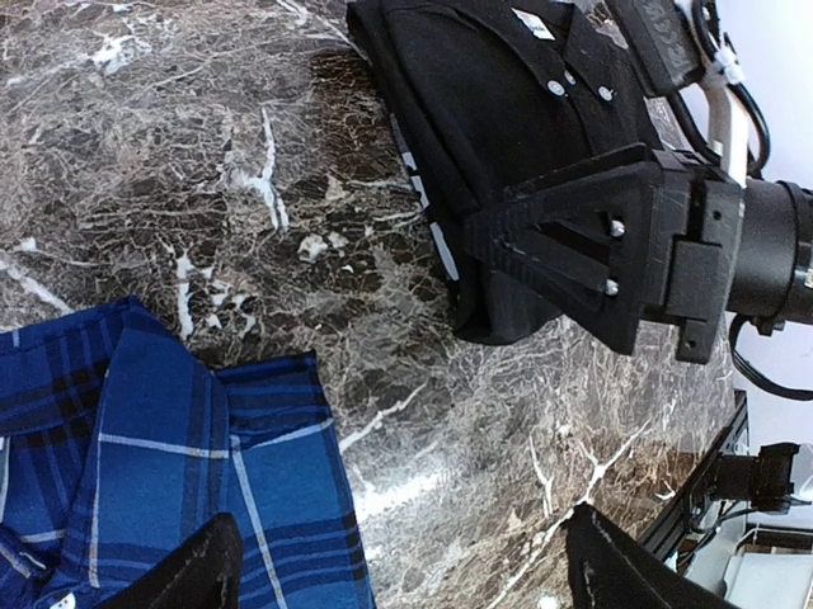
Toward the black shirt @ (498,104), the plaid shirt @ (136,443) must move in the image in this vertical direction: up.
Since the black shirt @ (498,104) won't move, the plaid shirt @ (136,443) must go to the right in the image to meet it.
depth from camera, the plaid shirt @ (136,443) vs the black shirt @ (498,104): closer
